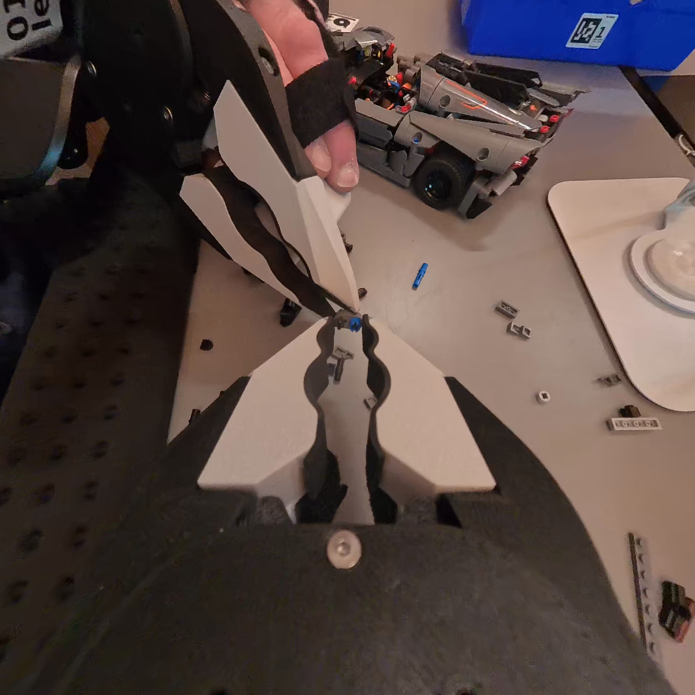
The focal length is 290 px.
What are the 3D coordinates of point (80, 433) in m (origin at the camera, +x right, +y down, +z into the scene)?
(-0.158, 0.051, 0.173)

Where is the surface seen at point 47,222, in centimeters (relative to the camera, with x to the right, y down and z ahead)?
(-24.2, -10.1, 23.6)

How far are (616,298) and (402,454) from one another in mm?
275

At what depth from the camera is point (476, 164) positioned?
22.8 cm

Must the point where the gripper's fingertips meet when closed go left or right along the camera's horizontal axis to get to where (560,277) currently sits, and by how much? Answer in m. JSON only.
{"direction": "right", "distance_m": 0.182}

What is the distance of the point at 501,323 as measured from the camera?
23.2cm

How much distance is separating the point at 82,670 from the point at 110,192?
1.045 feet

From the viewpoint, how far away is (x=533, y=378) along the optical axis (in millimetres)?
215

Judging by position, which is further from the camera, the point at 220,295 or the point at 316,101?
the point at 220,295

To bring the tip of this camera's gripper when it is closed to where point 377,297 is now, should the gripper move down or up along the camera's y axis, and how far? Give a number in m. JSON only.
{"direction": "up", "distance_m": 0.026}

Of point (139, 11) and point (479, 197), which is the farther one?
point (479, 197)

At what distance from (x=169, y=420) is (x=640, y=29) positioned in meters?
0.646

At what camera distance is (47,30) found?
0.109 meters

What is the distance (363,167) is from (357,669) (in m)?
0.347

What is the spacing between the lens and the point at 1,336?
0.197 meters

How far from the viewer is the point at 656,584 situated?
0.167 meters

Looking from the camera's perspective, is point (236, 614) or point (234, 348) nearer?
point (236, 614)

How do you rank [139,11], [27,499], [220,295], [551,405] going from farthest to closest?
[220,295]
[551,405]
[27,499]
[139,11]

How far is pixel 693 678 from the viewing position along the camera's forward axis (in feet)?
0.497

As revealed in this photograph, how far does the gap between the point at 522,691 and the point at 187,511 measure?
0.193ft

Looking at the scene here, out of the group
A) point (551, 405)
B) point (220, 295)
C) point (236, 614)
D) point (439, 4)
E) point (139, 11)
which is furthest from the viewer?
point (439, 4)

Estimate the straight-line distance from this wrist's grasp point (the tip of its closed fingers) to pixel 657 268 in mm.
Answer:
274

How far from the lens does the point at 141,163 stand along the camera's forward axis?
146 millimetres

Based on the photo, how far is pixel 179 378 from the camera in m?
0.209

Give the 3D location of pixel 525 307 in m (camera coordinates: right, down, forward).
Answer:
(0.146, -0.033, 0.238)

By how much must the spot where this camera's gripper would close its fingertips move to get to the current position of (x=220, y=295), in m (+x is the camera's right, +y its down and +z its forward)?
(-0.103, -0.028, 0.085)
